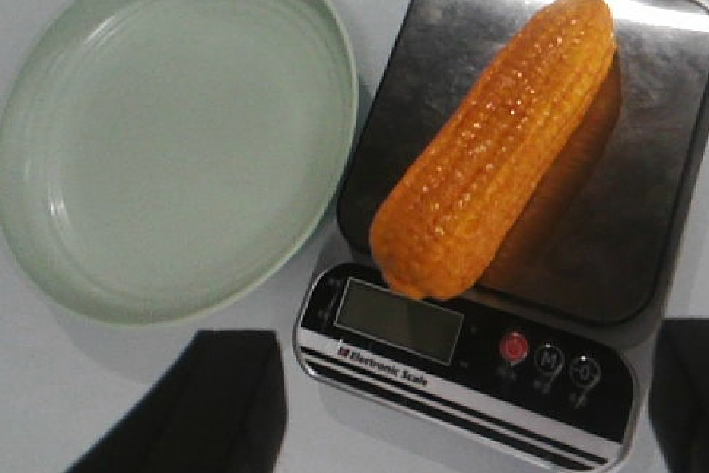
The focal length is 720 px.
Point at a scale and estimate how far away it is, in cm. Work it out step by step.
Position in the image: (531, 362)
Opposite edges: (354, 153), (675, 251)
Size in pixels = √((675 − 354)² + (251 − 153)²) = 336 px
Physical size ≈ 13.9 cm
Distance from the camera = focal length × physical size ÷ size in pixels = 720 × 13.9 ÷ 336 = 29.8 cm
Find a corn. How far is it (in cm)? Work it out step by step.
Position in the image: (444, 221)
Opposite edges: (395, 288), (606, 6)
Size in pixels = √((606 − 395)² + (288 − 6)²) = 352 px
Physical size ≈ 13.5 cm
Distance from the camera = focal length × physical size ÷ size in pixels = 720 × 13.5 ÷ 352 = 27.6 cm
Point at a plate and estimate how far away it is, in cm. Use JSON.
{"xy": [174, 136], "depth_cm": 37.4}
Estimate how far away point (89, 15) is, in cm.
39.1
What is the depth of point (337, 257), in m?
0.32
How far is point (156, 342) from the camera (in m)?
0.35
